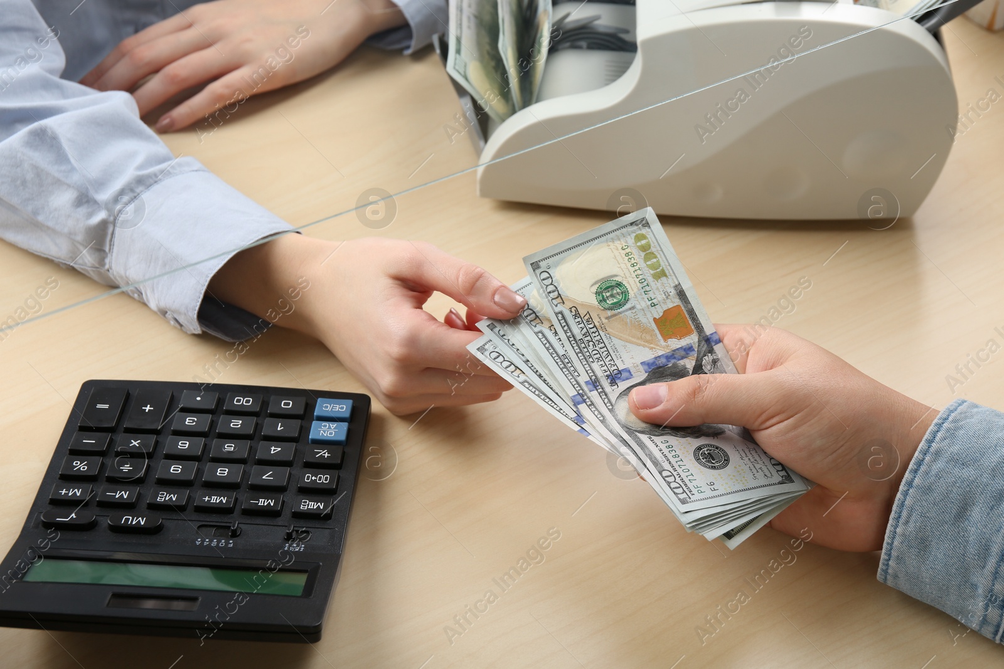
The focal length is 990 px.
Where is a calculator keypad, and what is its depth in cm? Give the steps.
Position in the image: (198, 458)
Opposite edges: (59, 471), (342, 446)
Size in the image = sqrt((342 - 59)^2 + (471 - 446)^2) = 284 px
Actual size ≈ 13.1 cm
Depth = focal length * actual size / size in the image = 990 * 13.1 / 284 = 45.7 cm
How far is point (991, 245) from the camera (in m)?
0.571
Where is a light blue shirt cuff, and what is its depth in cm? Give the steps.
Position in the image: (187, 247)
Opposite edges: (179, 325), (197, 162)
Size in the image = sqrt((197 - 179)^2 + (325 - 162)^2) = 164 px
Actual size ≈ 8.4 cm
Depth = focal length * actual size / size in the image = 990 * 8.4 / 164 = 50.7 cm
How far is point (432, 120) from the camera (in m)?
0.561
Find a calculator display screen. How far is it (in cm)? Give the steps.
Position in the image: (167, 576)
Opposite edges: (28, 570), (304, 582)
Size in the image = sqrt((304 - 28)^2 + (582 - 570)^2) = 276 px
Actual size ≈ 11.6 cm
Depth = focal length * actual size / size in the image = 990 * 11.6 / 276 = 41.6 cm
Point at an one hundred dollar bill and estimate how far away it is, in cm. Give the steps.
Position in the image: (650, 344)
Opposite edges: (577, 236), (734, 513)
Size in the image = sqrt((734 - 577)^2 + (513 - 236)^2) = 318 px
Actual size ≈ 15.7 cm
Depth = focal length * actual size / size in the image = 990 * 15.7 / 318 = 48.9 cm
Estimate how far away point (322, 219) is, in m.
0.487
